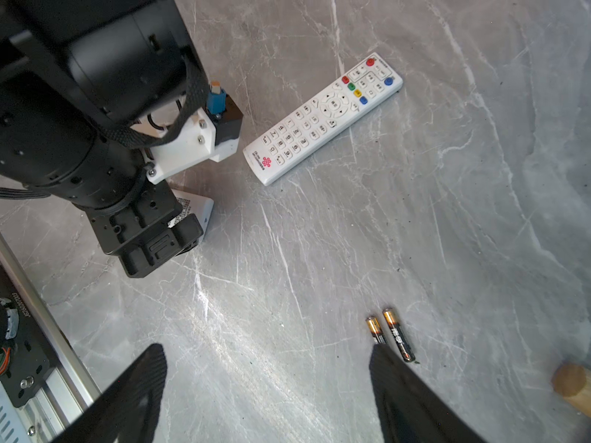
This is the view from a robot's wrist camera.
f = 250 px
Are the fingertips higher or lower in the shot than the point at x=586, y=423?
higher
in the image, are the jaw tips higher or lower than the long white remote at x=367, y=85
lower
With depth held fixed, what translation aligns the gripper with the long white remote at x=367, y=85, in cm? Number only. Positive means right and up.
(10.7, 8.4)
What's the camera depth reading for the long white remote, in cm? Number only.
26.9
